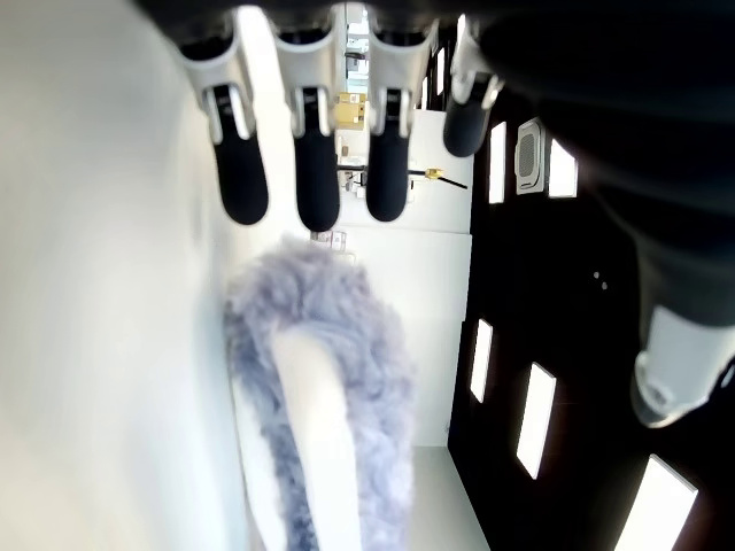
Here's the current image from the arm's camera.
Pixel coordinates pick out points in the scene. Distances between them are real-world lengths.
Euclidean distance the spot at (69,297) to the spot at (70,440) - 0.9 inches
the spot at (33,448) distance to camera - 2.0 inches
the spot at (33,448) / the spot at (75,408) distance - 0.6 inches
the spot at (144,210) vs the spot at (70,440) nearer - the spot at (70,440)
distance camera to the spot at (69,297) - 2.6 inches
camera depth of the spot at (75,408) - 2.6 inches
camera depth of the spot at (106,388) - 3.1 inches
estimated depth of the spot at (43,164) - 2.1 inches
